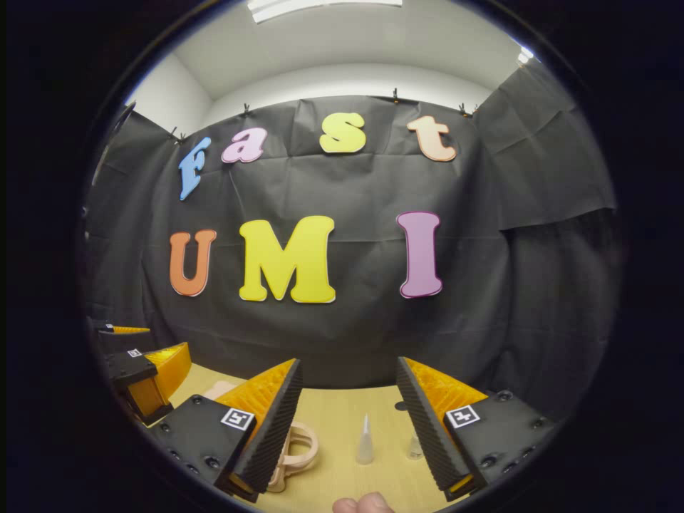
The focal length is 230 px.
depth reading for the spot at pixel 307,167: 89 cm.
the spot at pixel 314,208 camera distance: 85 cm.
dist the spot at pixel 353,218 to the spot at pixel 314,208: 15 cm.
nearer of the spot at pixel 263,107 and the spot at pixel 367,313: The spot at pixel 367,313.
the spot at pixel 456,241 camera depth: 83 cm.
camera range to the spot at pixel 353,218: 84 cm.
